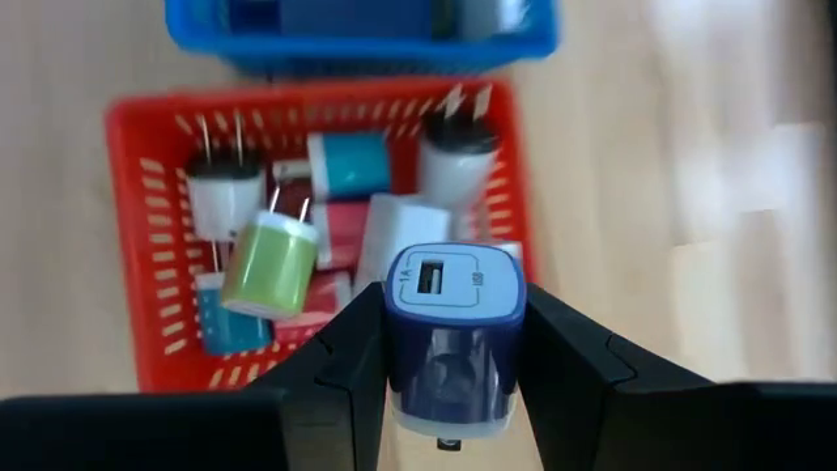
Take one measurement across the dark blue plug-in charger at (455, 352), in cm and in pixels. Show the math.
Physical size ≈ 4.4 cm
Opposite edges: (455, 242), (455, 442)
Apparent size = 442 - 242 = 200 px
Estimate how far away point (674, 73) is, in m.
0.275
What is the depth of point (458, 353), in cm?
8.6
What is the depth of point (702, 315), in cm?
27.8
